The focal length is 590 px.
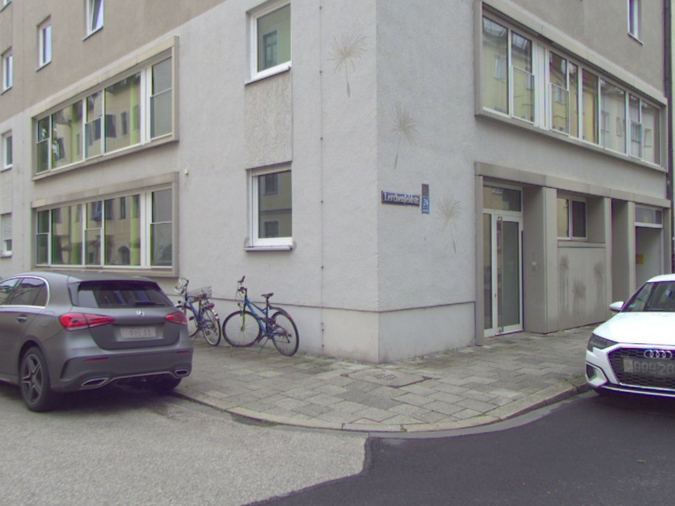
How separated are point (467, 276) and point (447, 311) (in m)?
0.82

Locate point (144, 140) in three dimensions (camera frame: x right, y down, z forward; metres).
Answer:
(-4.36, -2.45, 12.86)

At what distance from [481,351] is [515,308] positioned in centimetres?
340

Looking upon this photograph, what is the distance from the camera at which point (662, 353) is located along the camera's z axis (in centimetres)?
659

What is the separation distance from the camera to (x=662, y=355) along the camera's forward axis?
6.61 metres

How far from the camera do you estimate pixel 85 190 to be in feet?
47.5

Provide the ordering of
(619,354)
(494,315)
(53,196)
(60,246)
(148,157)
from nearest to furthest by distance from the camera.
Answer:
(619,354) < (494,315) < (148,157) < (53,196) < (60,246)

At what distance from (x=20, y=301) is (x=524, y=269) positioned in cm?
953

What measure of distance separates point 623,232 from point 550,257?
4907mm

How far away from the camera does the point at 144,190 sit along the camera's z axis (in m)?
12.9

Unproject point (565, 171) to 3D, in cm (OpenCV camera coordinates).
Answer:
(473, -165, 1326)

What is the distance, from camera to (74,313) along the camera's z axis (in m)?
5.67

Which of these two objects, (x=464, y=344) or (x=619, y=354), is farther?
(x=464, y=344)

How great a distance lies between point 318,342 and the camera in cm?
930

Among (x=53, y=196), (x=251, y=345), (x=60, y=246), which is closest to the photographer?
(x=251, y=345)

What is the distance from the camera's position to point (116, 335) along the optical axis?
229 inches

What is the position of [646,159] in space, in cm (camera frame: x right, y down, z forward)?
(797, -237, 1677)

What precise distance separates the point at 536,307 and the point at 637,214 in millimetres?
5631

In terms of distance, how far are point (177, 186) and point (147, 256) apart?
6.43 ft

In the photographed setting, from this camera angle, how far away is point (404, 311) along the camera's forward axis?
8.94 m

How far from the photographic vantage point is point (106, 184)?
13.7 m

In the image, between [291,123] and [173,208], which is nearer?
[291,123]

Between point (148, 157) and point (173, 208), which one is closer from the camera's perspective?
point (173, 208)
